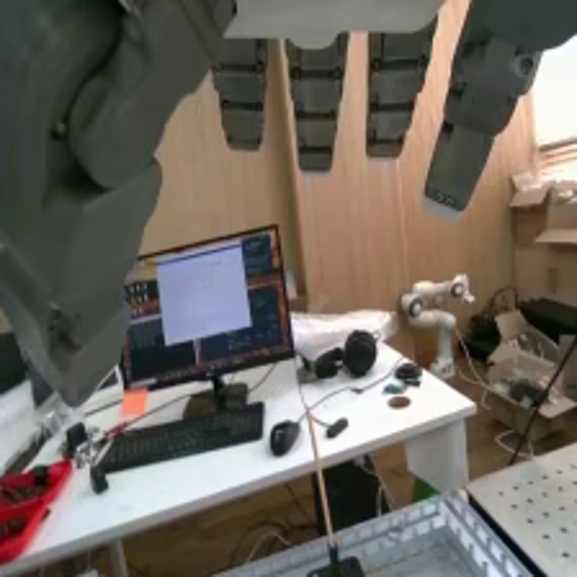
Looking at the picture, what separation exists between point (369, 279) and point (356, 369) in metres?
1.680

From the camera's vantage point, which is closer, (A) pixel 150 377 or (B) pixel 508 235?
(A) pixel 150 377

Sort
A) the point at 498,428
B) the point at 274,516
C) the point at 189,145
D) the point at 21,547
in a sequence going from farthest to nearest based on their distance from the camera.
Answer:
1. the point at 189,145
2. the point at 498,428
3. the point at 274,516
4. the point at 21,547

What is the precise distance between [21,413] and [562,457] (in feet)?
4.818

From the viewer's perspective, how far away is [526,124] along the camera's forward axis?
3.009 meters

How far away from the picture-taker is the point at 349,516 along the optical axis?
1.089 meters

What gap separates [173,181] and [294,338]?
187.5 cm

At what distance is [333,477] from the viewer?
1083 mm

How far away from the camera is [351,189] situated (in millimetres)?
2648

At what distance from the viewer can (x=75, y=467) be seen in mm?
936

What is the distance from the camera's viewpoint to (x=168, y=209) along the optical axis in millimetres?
2649

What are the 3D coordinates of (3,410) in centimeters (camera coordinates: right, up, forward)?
(-90.9, -29.4, 110.4)

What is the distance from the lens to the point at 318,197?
2.601 meters

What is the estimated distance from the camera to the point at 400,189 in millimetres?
2738

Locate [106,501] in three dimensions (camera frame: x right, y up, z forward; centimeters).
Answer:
(-41.4, -36.0, 78.1)

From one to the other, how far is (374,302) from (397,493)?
1253 mm

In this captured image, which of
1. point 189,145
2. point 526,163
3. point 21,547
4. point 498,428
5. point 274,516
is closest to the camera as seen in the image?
point 21,547

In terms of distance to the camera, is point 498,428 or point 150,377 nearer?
point 150,377

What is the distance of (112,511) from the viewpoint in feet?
2.454

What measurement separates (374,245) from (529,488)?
2.270 meters

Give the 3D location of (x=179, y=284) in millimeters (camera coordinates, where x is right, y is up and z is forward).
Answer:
(-350, 6, 1092)

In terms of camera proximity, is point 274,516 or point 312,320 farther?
point 274,516

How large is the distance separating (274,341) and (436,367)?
6.593ft
